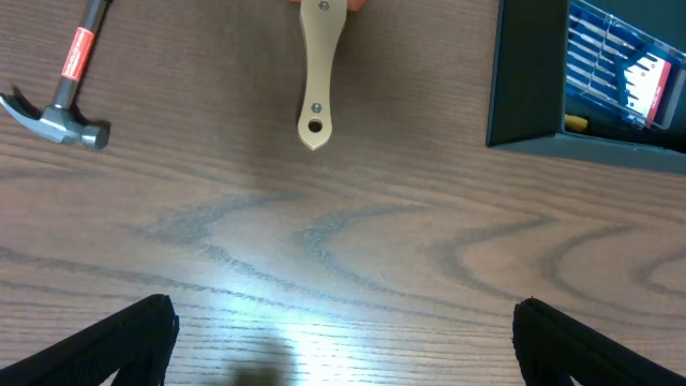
Input: Compute the lateral displacement of the hammer at (56, 127) from the center of the fingertips.
Output: Left by 191 mm.
Input: Which vertical way does the arm shift, in its camera's picture, to aim straight at the hammer at (56, 127)?
Output: Up.
